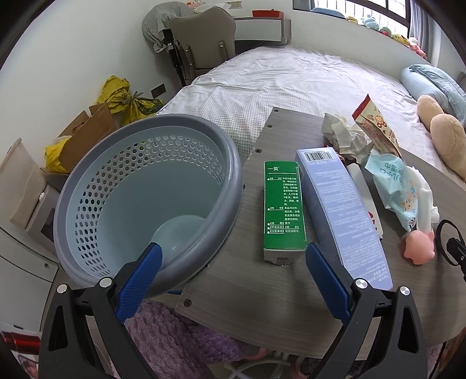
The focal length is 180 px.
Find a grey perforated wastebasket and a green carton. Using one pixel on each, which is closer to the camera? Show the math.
Grey perforated wastebasket: pixel (164, 180), depth: about 33.7 cm
Green carton: pixel (285, 242), depth: about 11.2 cm
Compare the depths: 11.2 < 33.7
Answer: green carton
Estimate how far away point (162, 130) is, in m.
0.259
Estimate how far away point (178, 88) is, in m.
1.478
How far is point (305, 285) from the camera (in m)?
0.125
